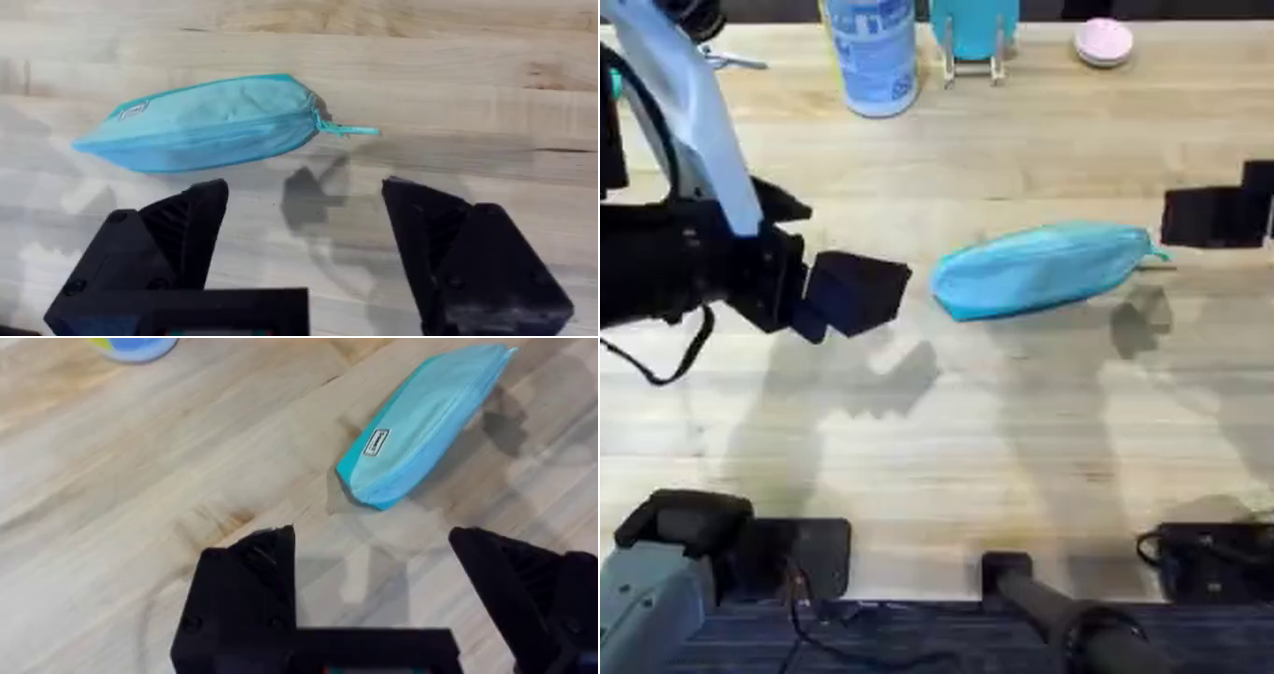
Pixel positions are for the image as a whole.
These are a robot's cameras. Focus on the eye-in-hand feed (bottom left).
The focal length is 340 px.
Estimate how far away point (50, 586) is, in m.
0.329
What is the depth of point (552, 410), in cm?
44.7
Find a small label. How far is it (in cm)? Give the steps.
Position in the image: (376, 444)
Edges: (368, 456), (382, 428)
Apparent span = √((382 - 368)² + (456 - 428)²) = 31 px
Physical span ≈ 3.2 cm
Distance = focal length × physical span / apparent span = 340 × 3.2 / 31 = 35.1 cm
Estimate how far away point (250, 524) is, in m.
0.365
